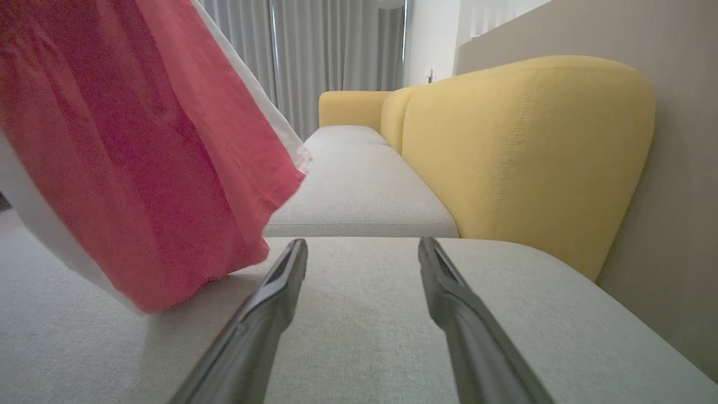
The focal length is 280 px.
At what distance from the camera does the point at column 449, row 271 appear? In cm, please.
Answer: About 8.9 cm
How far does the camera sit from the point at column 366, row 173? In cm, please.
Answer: About 89.4 cm
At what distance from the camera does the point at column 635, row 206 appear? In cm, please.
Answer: About 53.8 cm
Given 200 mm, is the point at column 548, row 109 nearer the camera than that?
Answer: No
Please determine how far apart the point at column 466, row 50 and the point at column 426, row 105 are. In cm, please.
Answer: About 71.0 cm
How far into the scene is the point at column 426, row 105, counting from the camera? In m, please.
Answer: About 1.068 m
